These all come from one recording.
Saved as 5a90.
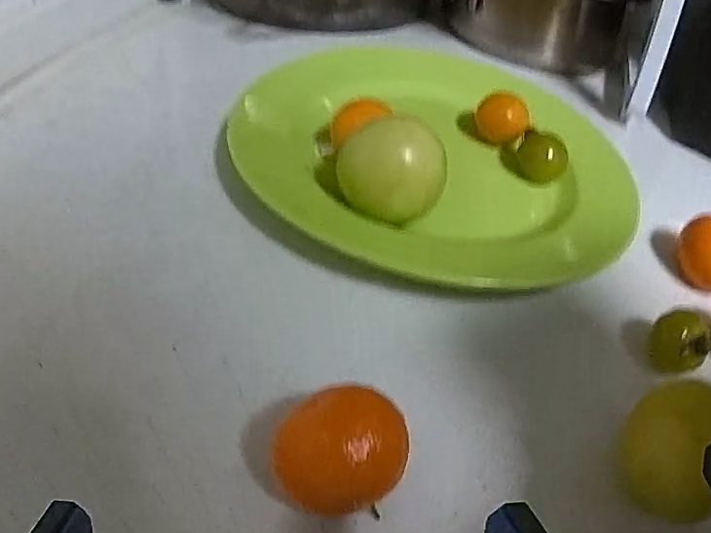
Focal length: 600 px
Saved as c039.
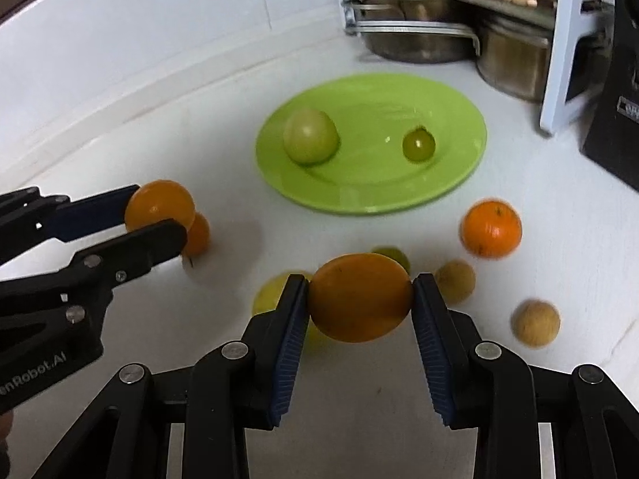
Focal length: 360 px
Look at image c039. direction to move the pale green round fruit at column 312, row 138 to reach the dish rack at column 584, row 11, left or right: right
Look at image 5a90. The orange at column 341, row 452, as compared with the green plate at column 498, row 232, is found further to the left in the image.
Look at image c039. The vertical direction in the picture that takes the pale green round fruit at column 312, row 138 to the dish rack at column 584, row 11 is up.
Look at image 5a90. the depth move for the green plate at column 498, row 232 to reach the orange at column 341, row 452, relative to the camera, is closer
